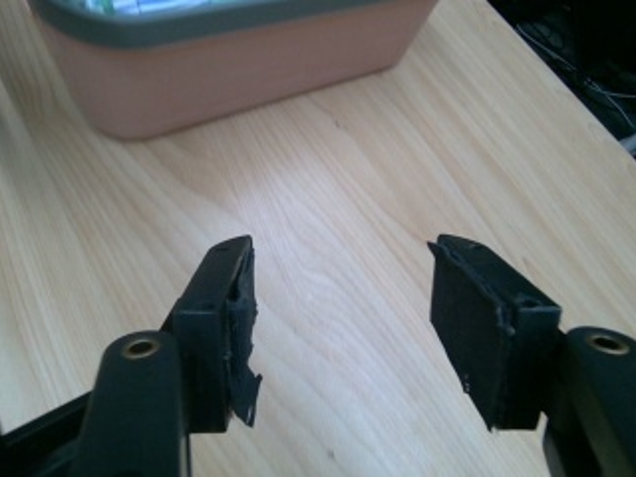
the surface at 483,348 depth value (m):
0.077
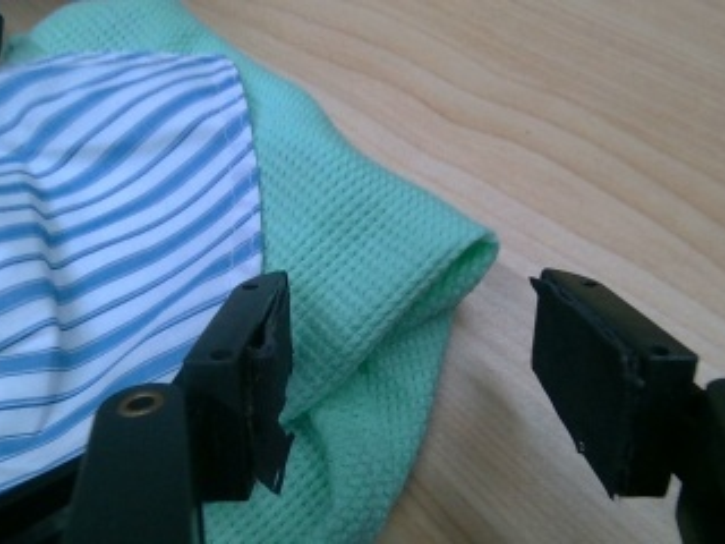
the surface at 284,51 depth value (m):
0.176
